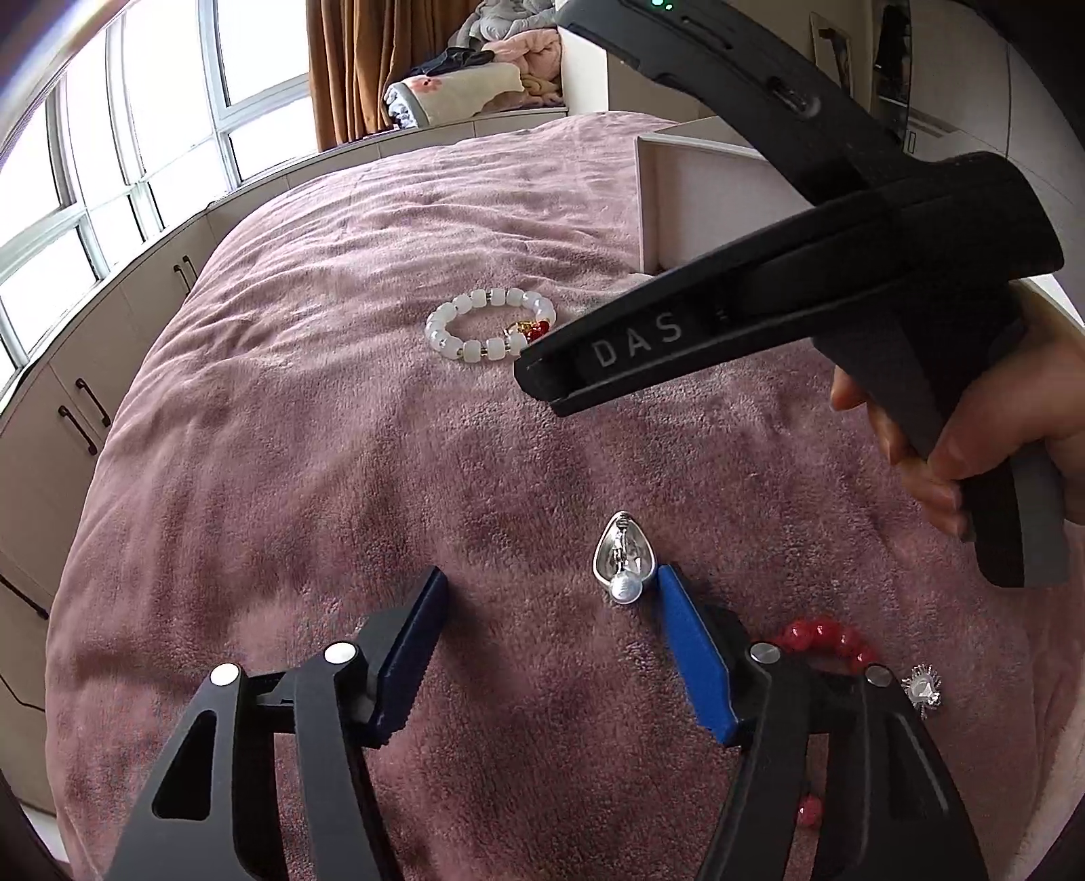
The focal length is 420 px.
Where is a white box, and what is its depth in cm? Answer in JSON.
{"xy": [710, 191], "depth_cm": 18.3}
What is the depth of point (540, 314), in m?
0.20
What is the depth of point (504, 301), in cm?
21.1
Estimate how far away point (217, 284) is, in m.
0.30
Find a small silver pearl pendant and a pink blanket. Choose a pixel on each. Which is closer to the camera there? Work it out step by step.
Small silver pearl pendant: at (623, 564), depth ~ 12.0 cm
Pink blanket: at (296, 457), depth ~ 14.9 cm
Comparison: 12.0 < 14.9
Closer to the camera: small silver pearl pendant
